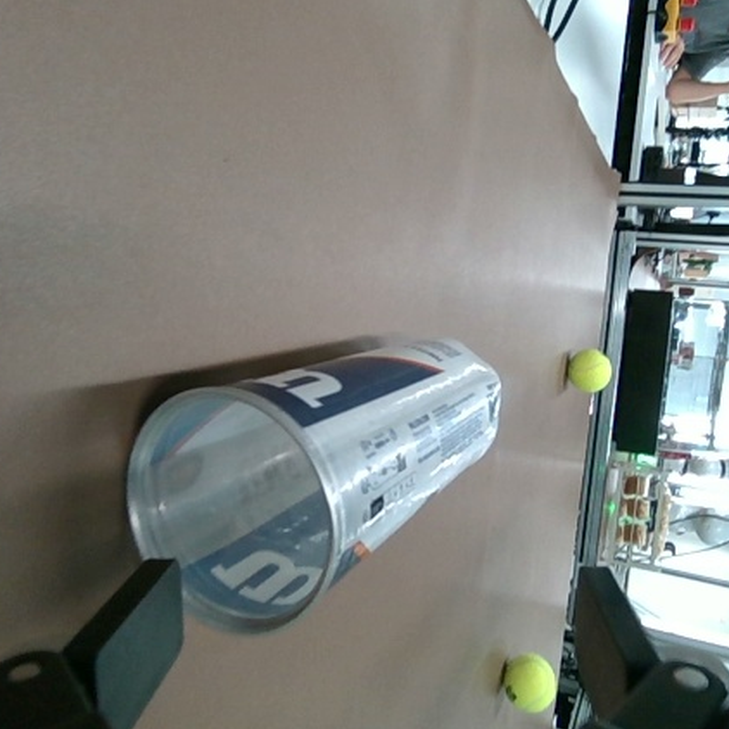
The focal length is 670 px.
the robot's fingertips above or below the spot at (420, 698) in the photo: above
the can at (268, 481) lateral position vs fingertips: left: 4.6 centimeters
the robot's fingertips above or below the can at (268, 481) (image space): below
